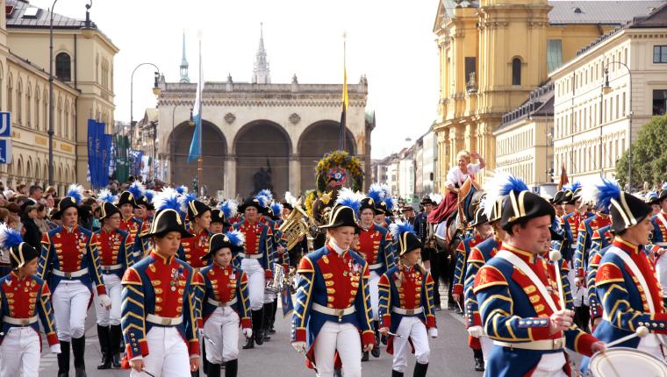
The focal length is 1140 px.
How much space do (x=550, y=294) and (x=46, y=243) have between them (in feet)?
25.6

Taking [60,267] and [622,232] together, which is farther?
[60,267]

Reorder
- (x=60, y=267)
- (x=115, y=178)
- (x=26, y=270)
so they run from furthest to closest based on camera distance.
(x=115, y=178)
(x=60, y=267)
(x=26, y=270)

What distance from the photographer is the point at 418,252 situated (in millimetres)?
11680

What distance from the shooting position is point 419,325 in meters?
11.4

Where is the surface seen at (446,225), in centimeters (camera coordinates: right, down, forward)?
(201, 66, 2031)

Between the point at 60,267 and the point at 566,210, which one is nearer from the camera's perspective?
the point at 60,267

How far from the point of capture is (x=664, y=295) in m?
14.1

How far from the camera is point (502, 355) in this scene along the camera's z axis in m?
6.48

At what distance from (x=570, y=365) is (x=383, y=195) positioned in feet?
34.4

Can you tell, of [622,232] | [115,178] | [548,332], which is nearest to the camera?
[548,332]

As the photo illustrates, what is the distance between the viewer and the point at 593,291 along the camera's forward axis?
8805 mm

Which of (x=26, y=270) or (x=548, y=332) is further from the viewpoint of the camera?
(x=26, y=270)

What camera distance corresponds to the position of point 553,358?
6398 mm

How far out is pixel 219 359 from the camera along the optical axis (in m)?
11.5

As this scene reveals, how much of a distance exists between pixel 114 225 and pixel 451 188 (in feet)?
22.9

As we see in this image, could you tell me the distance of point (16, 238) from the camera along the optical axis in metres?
11.1

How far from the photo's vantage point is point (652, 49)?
232 ft

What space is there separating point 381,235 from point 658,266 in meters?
3.44

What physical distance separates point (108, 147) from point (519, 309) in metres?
42.5

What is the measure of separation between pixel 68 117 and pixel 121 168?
27477 millimetres

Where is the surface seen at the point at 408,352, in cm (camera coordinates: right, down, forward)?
(101, 220, 1527)

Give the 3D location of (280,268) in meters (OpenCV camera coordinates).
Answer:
(-0.79, 1.19, 16.91)
